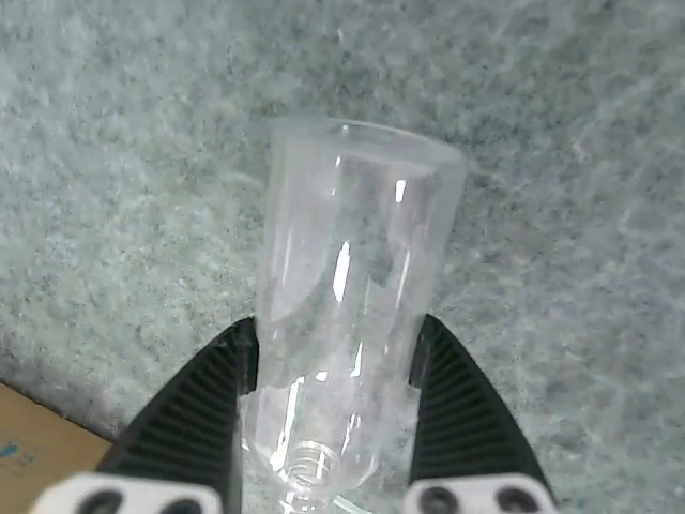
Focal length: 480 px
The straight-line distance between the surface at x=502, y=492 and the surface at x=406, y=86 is 0.11 m.
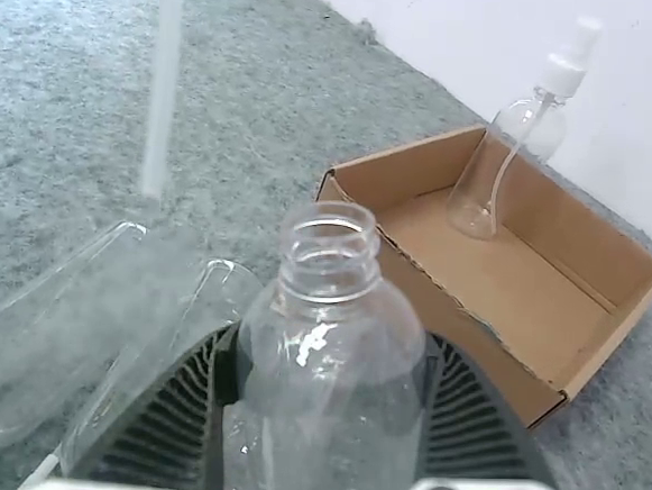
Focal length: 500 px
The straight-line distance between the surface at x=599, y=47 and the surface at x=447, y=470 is 0.44 m.
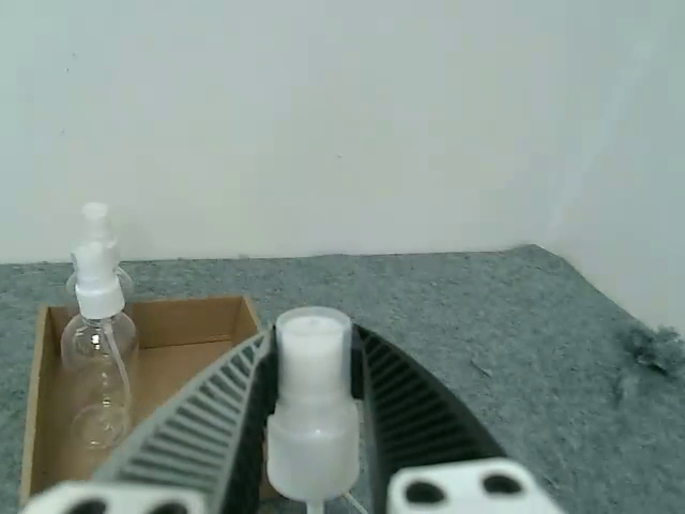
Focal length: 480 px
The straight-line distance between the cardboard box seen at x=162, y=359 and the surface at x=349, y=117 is 0.32 m.
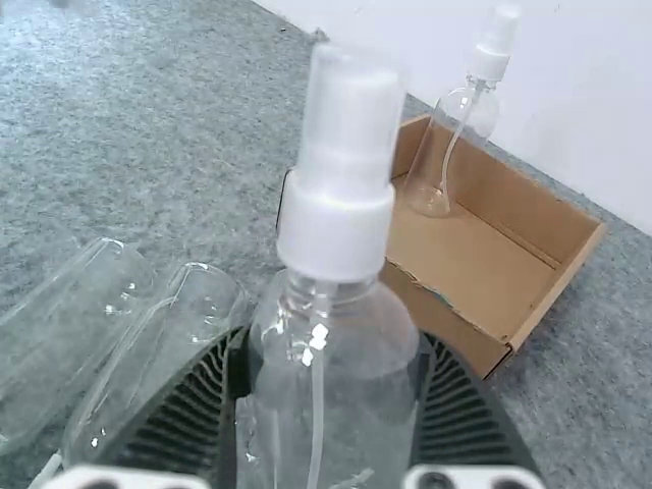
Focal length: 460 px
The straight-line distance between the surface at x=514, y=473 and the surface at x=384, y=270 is 0.17 m.
